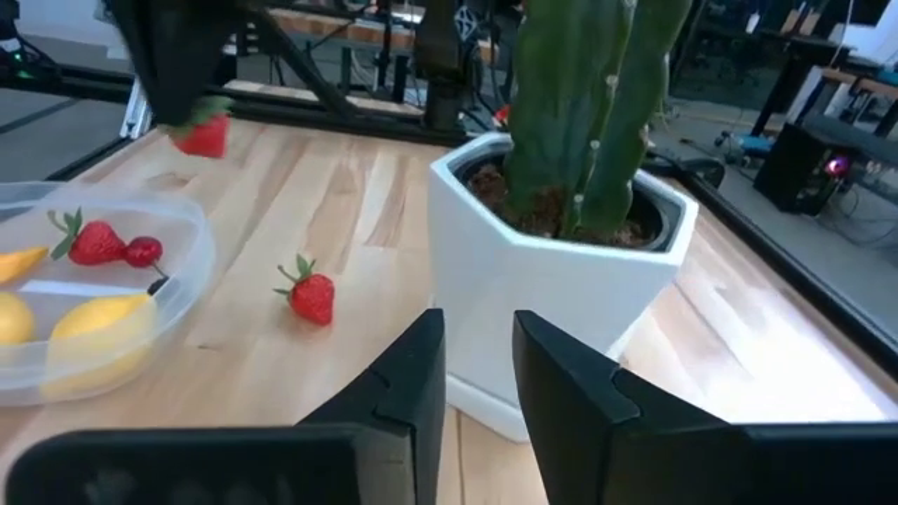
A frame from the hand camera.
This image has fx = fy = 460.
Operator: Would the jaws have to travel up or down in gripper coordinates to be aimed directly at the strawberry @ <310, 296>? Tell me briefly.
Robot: Move down.
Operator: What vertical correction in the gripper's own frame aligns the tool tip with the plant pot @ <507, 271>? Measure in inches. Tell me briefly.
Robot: Move the gripper 0.9 in down.
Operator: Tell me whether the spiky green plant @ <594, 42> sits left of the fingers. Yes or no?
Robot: no
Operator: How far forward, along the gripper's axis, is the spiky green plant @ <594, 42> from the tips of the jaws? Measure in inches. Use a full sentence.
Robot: Measured along the approach axis, the fingertips are short of the spiky green plant @ <594, 42> by 4.3 in.
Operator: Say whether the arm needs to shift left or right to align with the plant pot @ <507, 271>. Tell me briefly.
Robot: The plant pot @ <507, 271> lies to the gripper's right.
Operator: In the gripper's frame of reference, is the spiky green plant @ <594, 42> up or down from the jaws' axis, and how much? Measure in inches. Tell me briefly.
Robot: It's 2.8 in up in the gripper's frame.
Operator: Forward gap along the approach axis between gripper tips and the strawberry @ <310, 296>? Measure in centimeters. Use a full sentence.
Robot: Along the tool axis, the strawberry @ <310, 296> sits beyond the tool tip by 18.6 cm.
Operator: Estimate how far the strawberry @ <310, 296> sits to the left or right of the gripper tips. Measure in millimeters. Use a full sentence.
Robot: Laterally, the strawberry @ <310, 296> lies away from the gripper tips by 103 mm left.
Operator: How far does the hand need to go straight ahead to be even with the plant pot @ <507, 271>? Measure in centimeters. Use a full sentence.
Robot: The remaining forward travel before the fingers are even with the plant pot @ <507, 271> is 8.8 cm.
